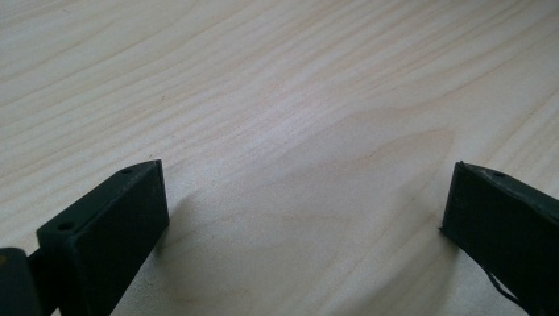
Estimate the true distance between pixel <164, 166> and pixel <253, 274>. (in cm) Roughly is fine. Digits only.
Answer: 5
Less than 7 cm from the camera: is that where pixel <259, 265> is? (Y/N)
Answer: N
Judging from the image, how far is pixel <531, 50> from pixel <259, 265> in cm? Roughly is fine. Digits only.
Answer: 15
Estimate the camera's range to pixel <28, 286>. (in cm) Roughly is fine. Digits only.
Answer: 5
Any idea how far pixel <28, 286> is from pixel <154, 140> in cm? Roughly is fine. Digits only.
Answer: 7
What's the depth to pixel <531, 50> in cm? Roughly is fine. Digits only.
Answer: 13
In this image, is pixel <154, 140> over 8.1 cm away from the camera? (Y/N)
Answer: Y
